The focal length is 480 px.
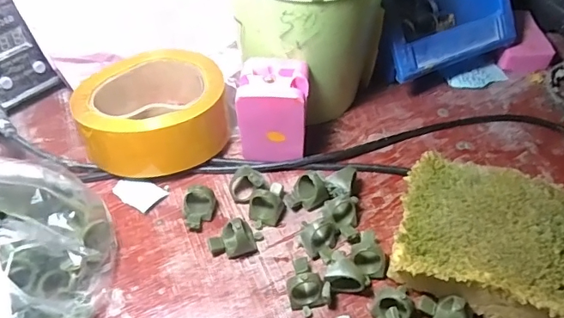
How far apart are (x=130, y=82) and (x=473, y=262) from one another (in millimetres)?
273

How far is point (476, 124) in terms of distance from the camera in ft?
1.277

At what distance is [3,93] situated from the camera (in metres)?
0.373

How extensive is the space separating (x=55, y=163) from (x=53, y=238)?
0.243ft

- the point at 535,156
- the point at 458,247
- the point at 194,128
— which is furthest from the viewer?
the point at 535,156

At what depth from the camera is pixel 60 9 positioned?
36.5 centimetres

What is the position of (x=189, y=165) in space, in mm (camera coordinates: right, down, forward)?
(-69, 5, 355)

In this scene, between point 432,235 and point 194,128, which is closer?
point 432,235

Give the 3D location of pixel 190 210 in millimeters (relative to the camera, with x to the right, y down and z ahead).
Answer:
(-63, 35, 324)

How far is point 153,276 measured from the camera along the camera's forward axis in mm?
300

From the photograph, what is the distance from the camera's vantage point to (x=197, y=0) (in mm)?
407

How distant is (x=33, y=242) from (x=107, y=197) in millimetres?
75

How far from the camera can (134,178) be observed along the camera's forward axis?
1.141 feet

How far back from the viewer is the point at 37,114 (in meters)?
0.396

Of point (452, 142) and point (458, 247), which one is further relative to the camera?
point (452, 142)

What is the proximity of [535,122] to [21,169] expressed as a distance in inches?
14.85

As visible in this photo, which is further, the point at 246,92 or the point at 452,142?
the point at 452,142

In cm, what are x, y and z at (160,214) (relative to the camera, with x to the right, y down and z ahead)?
(-8.5, 3.9, 33.3)

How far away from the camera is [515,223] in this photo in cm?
27.9

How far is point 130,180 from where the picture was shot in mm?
348

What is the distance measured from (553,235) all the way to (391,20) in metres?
0.193

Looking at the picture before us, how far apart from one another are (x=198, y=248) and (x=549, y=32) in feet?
1.290

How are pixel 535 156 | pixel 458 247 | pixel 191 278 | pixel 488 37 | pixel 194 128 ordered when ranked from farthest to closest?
pixel 488 37, pixel 535 156, pixel 194 128, pixel 191 278, pixel 458 247
